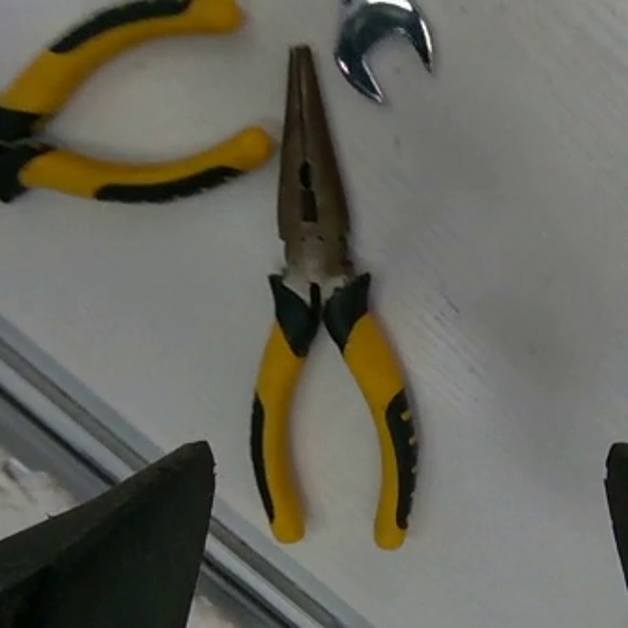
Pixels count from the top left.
[request] How far left/right must the TCP travel to sit in line with the silver open-end wrench at (376, 8)?
[reply] left 0.008 metres
[request] In this image, how far are the gripper's fingertips from the yellow-handled pliers at (318, 288)?
[reply] 0.098 metres
[request] Compute the depth of the silver open-end wrench at (376, 8) in camera coordinates.
[reply] 0.207 metres
